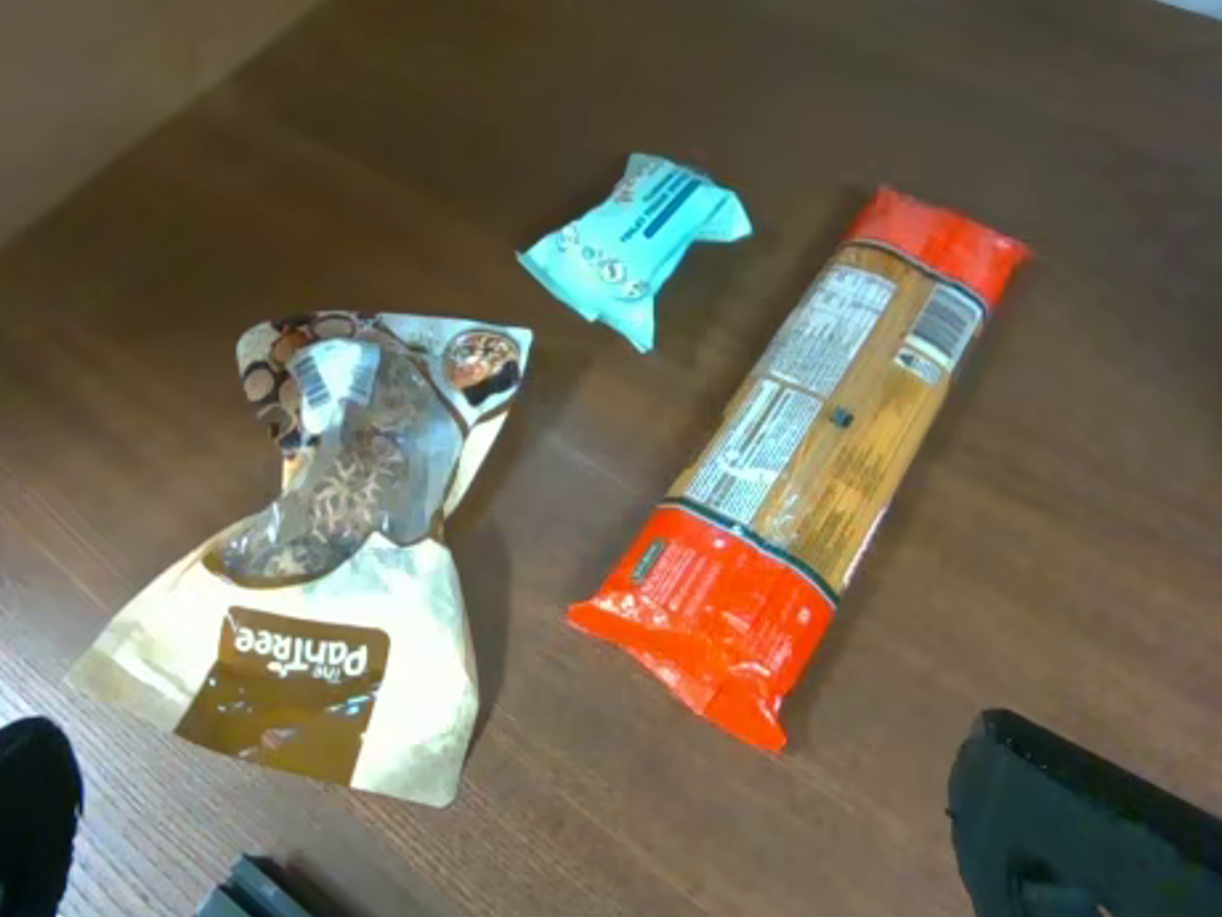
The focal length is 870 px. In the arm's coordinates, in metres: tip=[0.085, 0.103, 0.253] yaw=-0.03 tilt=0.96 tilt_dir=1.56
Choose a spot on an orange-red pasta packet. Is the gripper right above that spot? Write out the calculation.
Orange-red pasta packet: pixel (715, 602)
Where the gripper would land: (551, 885)
Error right in the image ≈ 0.066 m
Error up in the image ≈ 0.103 m
Image right, in the arm's axes = (cos(yaw), sin(yaw)) = (cos(-0.03), sin(-0.03)) = (1.000, -0.030)
Image up, in the arm's axes = (-sin(yaw), cos(yaw)) = (0.030, 1.000)
Move = error right × image right + error up × image up = 0.066 × (1.000, -0.030) + 0.103 × (0.030, 1.000) = (0.069, 0.101) m
Goal = tip + move = (0.085, 0.103) + (0.069, 0.101) = (0.154, 0.204) m
Distance to move = √(0.069² + 0.101²) = 0.122 m
Lined up (within 0.02 m)? 0.122 ≥ 0.02, so no
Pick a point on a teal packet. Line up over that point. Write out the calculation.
Teal packet: pixel (604, 261)
Where the gripper would land: (551, 885)
Error right in the image ≈ 0.025 m
Error up in the image ≈ 0.274 m
Image right, in the arm's axes = (cos(yaw), sin(yaw)) = (cos(-0.03), sin(-0.03)) = (1.000, -0.030)
Image up, in the arm's axes = (-sin(yaw), cos(yaw)) = (0.030, 1.000)
Move = error right × image right + error up × image up = 0.025 × (1.000, -0.030) + 0.274 × (0.030, 1.000) = (0.033, 0.273) m
Goal = tip + move = (0.085, 0.103) + (0.033, 0.273) = (0.118, 0.376) m
Distance to move = √(0.033² + 0.273²) = 0.275 m
Lined up before the move (within 0.02 m)? 0.275 ≥ 0.02, so no
